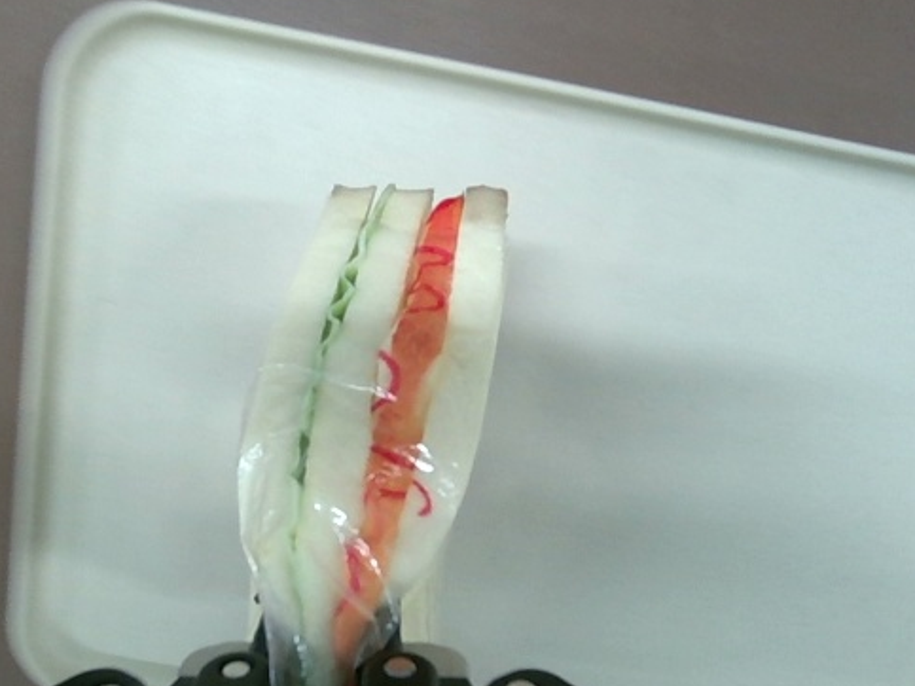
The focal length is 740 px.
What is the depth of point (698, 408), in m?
0.269
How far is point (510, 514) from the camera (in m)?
0.282
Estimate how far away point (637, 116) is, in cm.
24.6
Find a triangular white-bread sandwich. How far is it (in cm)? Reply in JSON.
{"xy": [362, 427], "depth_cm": 13.8}
